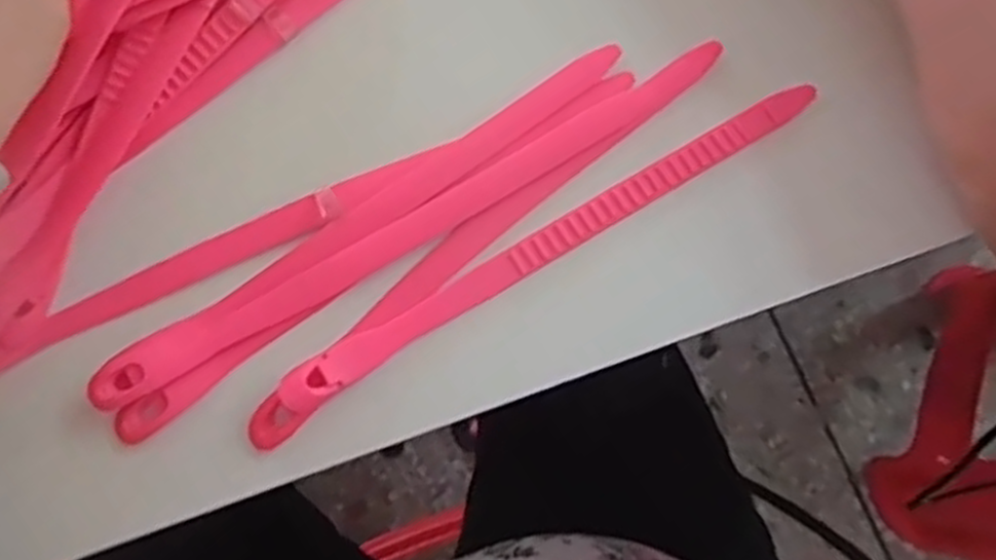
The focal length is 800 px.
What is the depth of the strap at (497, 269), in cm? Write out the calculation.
Endpoints: (250, 430), (798, 86)
Physical size ≈ 23.1 cm
Apparent size = √((798 − 250)² + (430 − 86)²) = 647 px
Distance from the camera = focal length × physical size / apparent size = 800 × 23.1 / 647 = 28.6 cm
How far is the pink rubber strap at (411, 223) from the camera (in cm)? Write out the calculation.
Endpoints: (89, 402), (717, 44)
Physical size ≈ 26.6 cm
Apparent size = √((717 − 89)² + (402 − 44)²) = 723 px
Distance from the camera = focal length × physical size / apparent size = 800 × 26.6 / 723 = 29.4 cm
